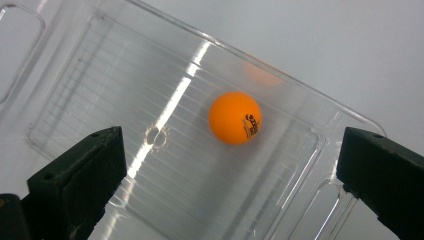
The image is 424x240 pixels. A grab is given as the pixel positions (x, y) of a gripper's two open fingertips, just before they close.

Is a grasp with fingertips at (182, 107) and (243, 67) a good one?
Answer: No

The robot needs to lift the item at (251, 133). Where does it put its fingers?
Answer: [[206, 141], [266, 96]]

